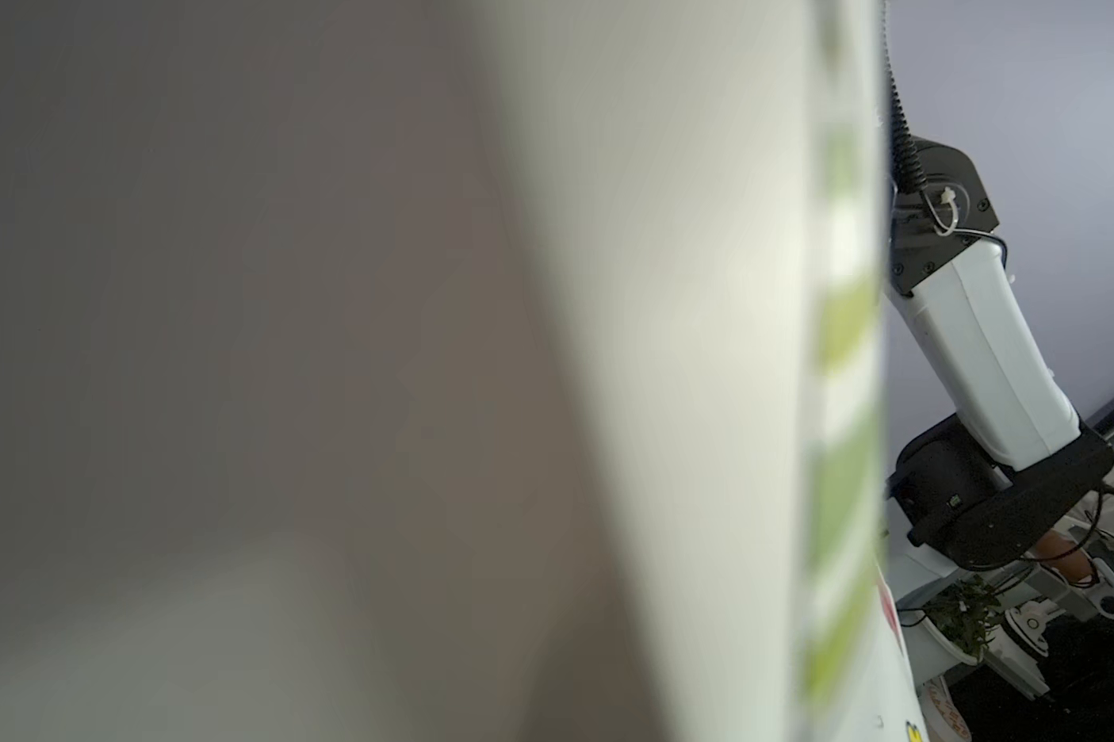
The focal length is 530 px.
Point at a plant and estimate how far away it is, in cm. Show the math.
Pixel: (965, 610)
Endpoints: (946, 636), (994, 594)
Apparent size = sqrt((994 - 946)^2 + (636 - 594)^2) = 64 px
Actual size ≈ 9.2 cm
Depth = focal length * actual size / apparent size = 530 * 9.2 / 64 = 76.2 cm
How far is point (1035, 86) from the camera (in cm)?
57.4
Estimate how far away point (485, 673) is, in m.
0.21
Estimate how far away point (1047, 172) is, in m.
0.60
